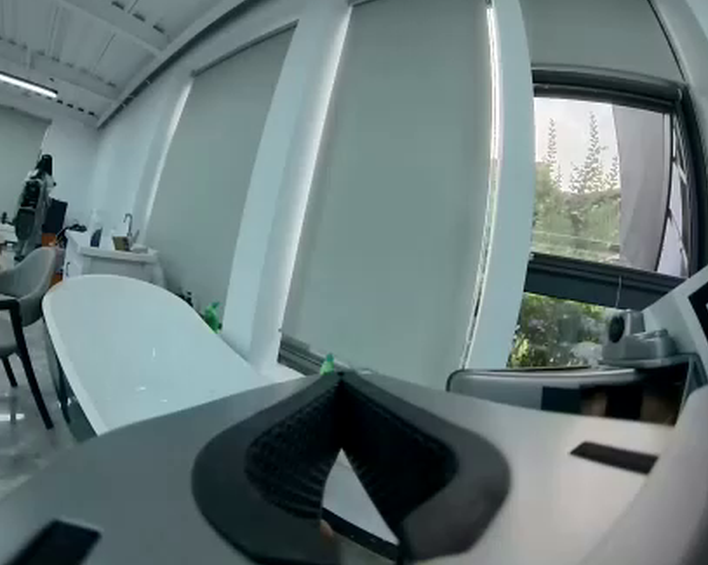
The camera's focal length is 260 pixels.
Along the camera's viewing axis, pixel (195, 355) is 107.5 cm out.
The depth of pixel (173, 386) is 110.8 cm.
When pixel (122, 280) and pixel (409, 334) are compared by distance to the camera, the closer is pixel (409, 334).
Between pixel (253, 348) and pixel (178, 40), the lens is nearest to pixel (253, 348).
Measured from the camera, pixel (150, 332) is 113.5 cm away.
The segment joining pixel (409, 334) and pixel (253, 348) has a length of 63.2 cm.
